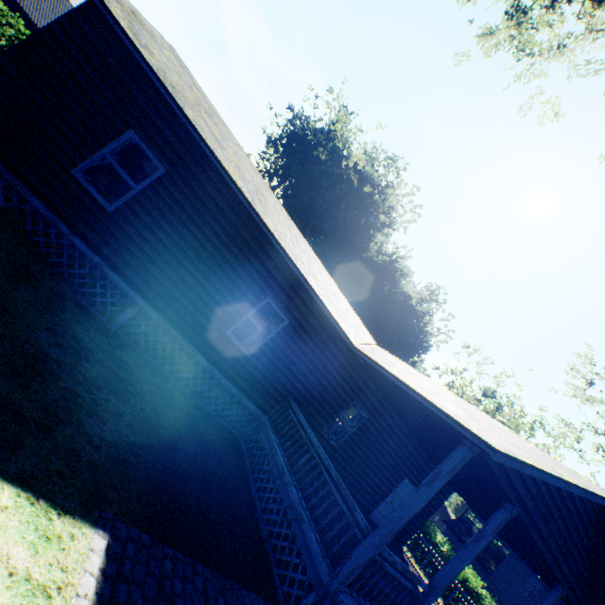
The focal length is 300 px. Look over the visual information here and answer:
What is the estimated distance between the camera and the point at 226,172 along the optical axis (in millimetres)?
6363

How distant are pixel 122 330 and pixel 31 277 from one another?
2.13 metres

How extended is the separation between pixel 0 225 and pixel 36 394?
403cm

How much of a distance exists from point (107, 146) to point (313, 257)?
312 inches

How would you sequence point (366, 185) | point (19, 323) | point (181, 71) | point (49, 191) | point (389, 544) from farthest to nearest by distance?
1. point (366, 185)
2. point (389, 544)
3. point (181, 71)
4. point (49, 191)
5. point (19, 323)

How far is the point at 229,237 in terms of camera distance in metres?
7.91

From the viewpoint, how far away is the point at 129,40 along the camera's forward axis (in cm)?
532

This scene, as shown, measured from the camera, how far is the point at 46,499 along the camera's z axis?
332 centimetres

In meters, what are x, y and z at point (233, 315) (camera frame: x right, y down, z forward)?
(-1.94, 0.36, 8.44)

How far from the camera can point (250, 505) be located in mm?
7039

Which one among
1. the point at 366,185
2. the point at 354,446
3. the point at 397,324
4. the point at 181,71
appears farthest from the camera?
the point at 397,324

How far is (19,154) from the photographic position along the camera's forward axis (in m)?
6.12

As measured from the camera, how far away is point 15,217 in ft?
21.0

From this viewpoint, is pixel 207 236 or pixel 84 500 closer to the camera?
pixel 84 500

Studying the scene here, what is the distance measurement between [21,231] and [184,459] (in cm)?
595

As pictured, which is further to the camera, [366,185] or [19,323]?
[366,185]

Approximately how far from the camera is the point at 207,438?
303 inches

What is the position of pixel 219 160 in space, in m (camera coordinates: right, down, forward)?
(-1.70, -2.92, 6.21)

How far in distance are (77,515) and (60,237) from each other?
5828mm

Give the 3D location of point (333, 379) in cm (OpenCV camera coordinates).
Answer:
(103, 258, 1014)

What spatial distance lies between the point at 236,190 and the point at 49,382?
4.79m

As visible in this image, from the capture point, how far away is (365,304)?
1626 inches

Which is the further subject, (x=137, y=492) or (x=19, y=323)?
(x=19, y=323)
